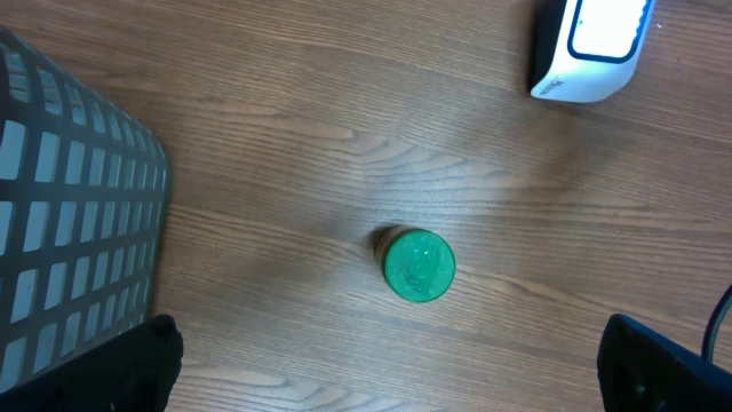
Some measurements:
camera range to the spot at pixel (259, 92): 41 cm
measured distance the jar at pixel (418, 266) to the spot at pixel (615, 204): 28 cm
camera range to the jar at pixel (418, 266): 33 cm
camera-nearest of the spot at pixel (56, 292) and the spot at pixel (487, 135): the spot at pixel (56, 292)
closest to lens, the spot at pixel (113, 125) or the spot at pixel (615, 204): the spot at pixel (113, 125)
